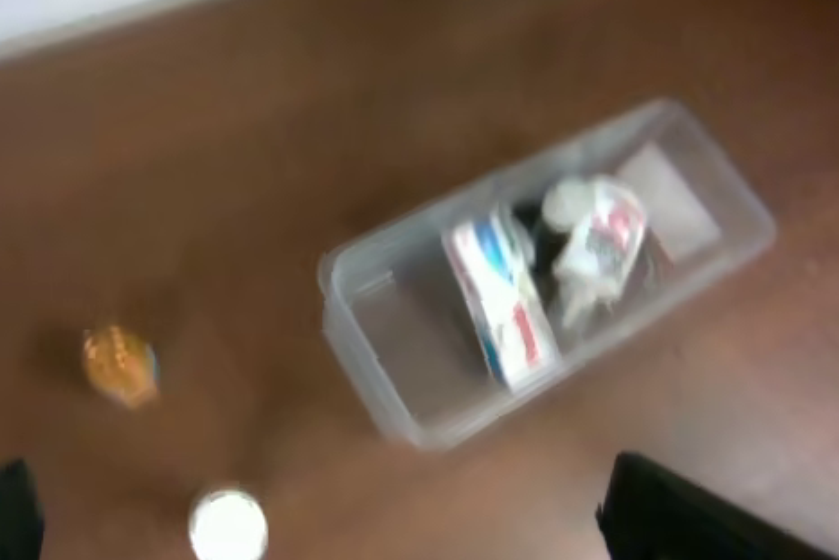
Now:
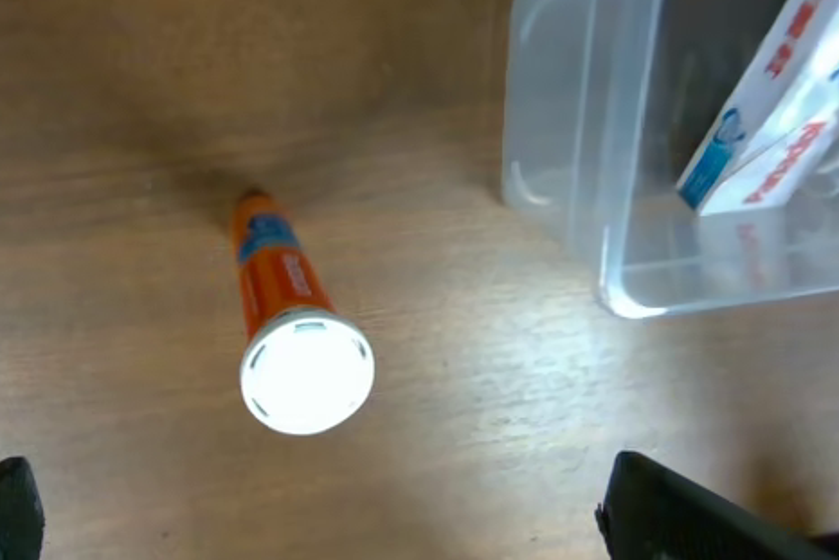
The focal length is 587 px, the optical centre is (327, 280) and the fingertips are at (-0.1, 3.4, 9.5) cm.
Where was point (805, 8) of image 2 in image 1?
[453, 256]
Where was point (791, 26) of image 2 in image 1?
[457, 268]
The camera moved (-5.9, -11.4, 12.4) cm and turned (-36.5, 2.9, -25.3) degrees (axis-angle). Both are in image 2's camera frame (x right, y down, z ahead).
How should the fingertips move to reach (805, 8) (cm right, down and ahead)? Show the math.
Same point in image 1: (453, 256)
Lens distortion: small
Corrected for the turn = (453, 256) rotated by (36.5, -2.9, 25.3) degrees = (541, -101)
Parallax in x = 541 - 805 = -264 px
Pixels from centre = 541 - 327 = 214 px
Depth = (focal length · move right - pixels from centre · move ahead) / parallax = (587 · (-5.9) - 214 · 12.4) / (-264) = (-3463.3 - 2653.6) / (-264) = -6116.9 / (-264) = 23.2 cm
Right of the camera ≈ 19.2 cm
Down from the camera ≈ -10.9 cm
From the fingertips = (right, down, depth) - fingertips = (19.2, -10.9, 23.2) - (-0.1, 3.4, 9.5) = (19.3, -14.3, 13.7) cm
Is that point where the fingertips would close? no
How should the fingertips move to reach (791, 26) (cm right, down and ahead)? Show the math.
Same point in image 1: (457, 268)
Lens distortion: small
Corrected for the turn = (457, 268) rotated by (36.5, -2.9, 25.3) degrees = (536, -83)
Parallax in x = 536 - 791 = -255 px
Pixels from centre = 536 - 327 = 209 px
Depth = (focal length · move right - pixels from centre · move ahead) / parallax = (587 · (-5.9) - 209 · 12.4) / (-255) = (-3463.3 - 2591.6) / (-255) = -6054.9 / (-255) = 23.7 cm
Right of the camera ≈ 19.0 cm
Down from the camera ≈ -10.4 cm
From the fingertips = (right, down, depth) - fingertips = (19.0, -10.4, 23.7) - (-0.1, 3.4, 9.5) = (19.1, -13.8, 14.2) cm
Is that point where the fingertips would close? no
